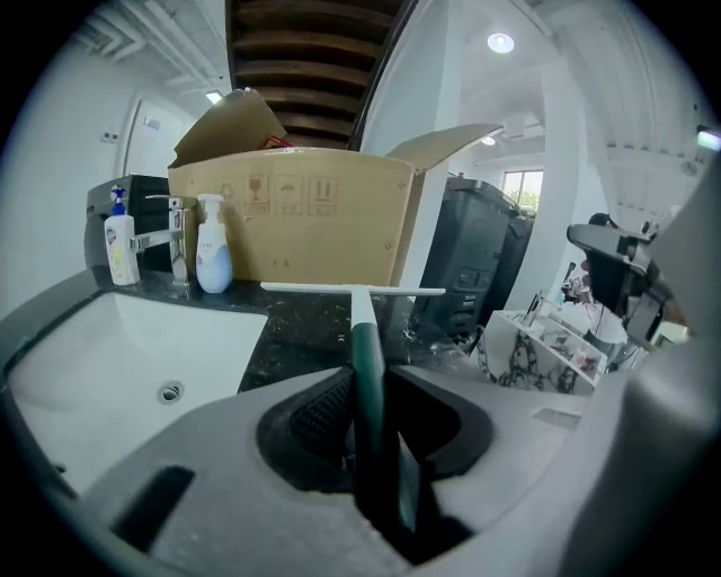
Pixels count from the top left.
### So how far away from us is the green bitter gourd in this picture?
I can't find the green bitter gourd in this picture.

### Give me the direct distance from the dark green handle at (363,361) to the surface at (268,382).
That's roughly 10.4 cm.

